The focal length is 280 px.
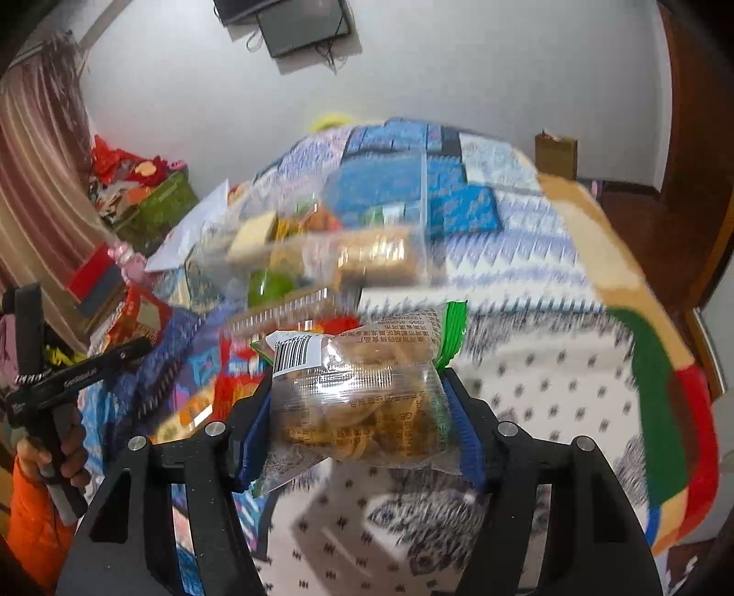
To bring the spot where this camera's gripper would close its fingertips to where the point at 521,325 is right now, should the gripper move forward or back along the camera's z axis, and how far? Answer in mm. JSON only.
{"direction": "forward", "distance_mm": 52}

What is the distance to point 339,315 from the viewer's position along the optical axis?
0.235 m

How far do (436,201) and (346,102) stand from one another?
1181 millimetres

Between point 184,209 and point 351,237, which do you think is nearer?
point 351,237

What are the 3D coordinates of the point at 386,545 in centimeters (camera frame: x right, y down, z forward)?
(1.5, 12.4, 10.6)

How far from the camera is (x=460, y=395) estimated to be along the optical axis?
9.0cm

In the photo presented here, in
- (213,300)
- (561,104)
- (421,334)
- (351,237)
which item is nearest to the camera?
(421,334)

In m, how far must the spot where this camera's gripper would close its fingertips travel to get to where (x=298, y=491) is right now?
0.086

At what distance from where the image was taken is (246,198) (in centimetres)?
50.5

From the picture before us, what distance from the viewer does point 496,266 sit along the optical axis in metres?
0.243

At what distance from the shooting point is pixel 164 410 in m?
0.233

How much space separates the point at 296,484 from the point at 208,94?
5.775 ft

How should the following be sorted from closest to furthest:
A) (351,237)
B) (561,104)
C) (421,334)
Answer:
(421,334) < (351,237) < (561,104)

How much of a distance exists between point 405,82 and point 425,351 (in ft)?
4.649

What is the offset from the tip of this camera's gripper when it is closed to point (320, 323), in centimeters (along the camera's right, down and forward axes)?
(-3.2, -2.1, 9.7)

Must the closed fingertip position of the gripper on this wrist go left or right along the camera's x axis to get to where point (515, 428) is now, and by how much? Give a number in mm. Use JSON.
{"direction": "right", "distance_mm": 46}

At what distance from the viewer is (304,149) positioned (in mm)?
563

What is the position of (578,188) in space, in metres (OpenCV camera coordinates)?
(0.339, -0.179, 0.312)

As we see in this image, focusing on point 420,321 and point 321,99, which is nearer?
point 420,321

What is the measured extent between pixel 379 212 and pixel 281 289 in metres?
0.138

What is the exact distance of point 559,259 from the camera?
0.721 ft

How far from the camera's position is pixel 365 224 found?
1.010 feet

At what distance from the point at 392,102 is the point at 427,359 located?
142.4 cm

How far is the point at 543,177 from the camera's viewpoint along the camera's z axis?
344 millimetres

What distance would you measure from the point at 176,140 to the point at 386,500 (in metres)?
1.976

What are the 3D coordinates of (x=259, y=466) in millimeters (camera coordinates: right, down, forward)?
(-30, 49, 73)

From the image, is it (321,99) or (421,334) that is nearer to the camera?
(421,334)
